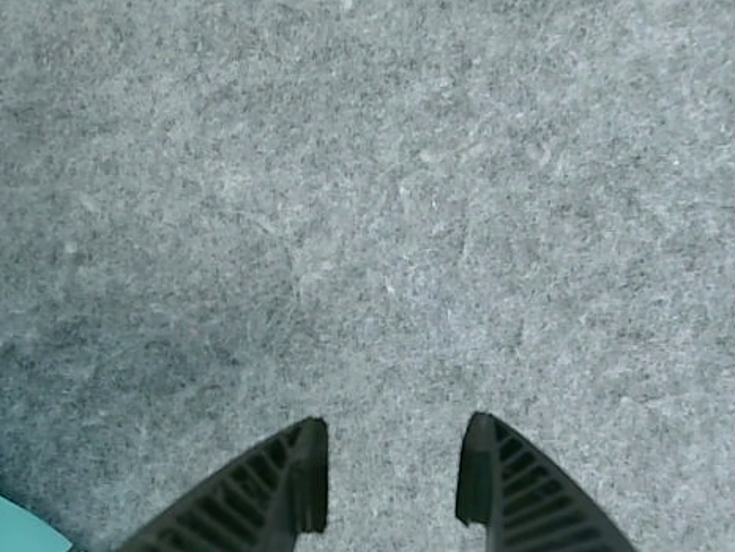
> Give the depth of the grey desk at (530, 174) relative to the camera.
Options: 40.5 centimetres | 20.5 centimetres
20.5 centimetres
> Compute the depth of the spot at (201, 249) in camera coordinates.
Options: 10.8 centimetres | 45.8 centimetres | 22.3 centimetres
22.3 centimetres
> I want to know how far the spot at (390, 218) is from the grey desk at (530, 174).
Options: 13.1 centimetres | 7.4 centimetres | 4.2 centimetres
4.2 centimetres
> Would you say the spot at (462, 16) sits under 35 centimetres away from the camera?
Options: No | Yes
Yes
> Work out how far the spot at (268, 158) is from the spot at (554, 251).
Options: 8.9 centimetres | 4.2 centimetres | 18.9 centimetres | 2.0 centimetres
8.9 centimetres
> How far off is the spot at (268, 158) from whoever took this picture?
Options: 40.6 centimetres | 11.9 centimetres | 6.5 centimetres | 22.0 centimetres
22.0 centimetres
